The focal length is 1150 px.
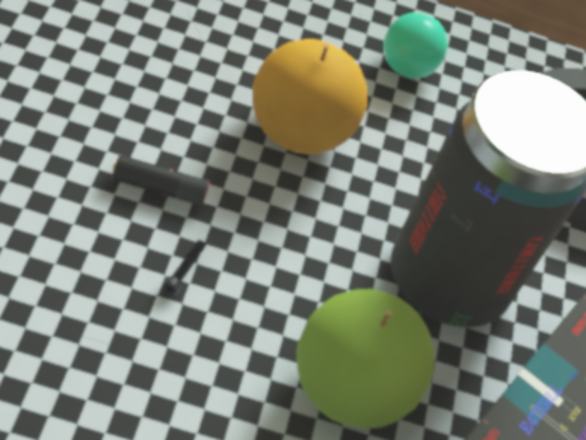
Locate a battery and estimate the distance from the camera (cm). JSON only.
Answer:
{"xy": [160, 180], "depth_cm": 61.0}

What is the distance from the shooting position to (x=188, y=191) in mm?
611

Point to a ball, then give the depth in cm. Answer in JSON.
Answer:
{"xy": [416, 46], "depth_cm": 68.9}

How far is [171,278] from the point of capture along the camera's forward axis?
57.8 centimetres

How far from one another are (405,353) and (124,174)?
0.18 m

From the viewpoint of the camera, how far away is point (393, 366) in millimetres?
519

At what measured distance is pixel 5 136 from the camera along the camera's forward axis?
0.62 metres

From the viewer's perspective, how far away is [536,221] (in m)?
0.53

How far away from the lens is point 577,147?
52.3 cm

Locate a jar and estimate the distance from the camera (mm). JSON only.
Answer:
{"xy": [496, 197], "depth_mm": 524}

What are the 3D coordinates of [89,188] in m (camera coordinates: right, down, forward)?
(-0.107, -0.017, 0.613)

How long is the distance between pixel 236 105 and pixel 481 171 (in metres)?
0.20

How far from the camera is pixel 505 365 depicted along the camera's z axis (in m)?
0.60

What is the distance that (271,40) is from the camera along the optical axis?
71.2cm

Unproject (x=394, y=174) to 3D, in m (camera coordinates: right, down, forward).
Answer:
(0.059, -0.026, 0.666)

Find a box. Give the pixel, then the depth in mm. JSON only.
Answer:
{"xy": [527, 436], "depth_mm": 534}
